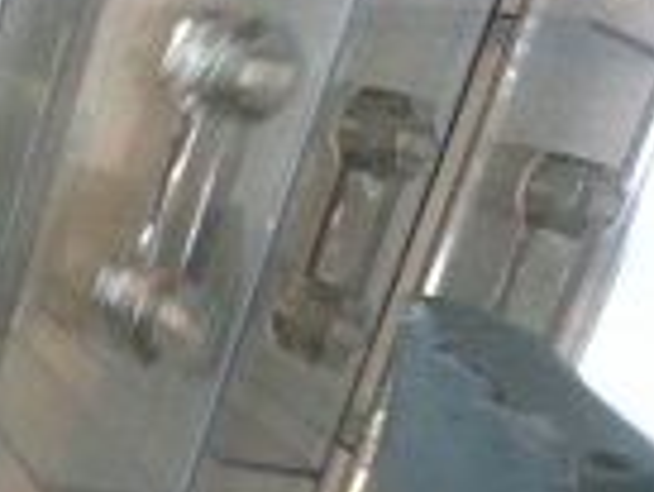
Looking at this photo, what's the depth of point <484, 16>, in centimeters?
14.6 cm
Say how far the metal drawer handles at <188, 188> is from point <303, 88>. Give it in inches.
0.7 in
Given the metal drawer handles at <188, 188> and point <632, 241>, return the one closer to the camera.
the metal drawer handles at <188, 188>
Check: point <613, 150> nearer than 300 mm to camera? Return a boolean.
true
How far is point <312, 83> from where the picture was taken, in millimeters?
133 mm
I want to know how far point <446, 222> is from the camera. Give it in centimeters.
14.9 cm
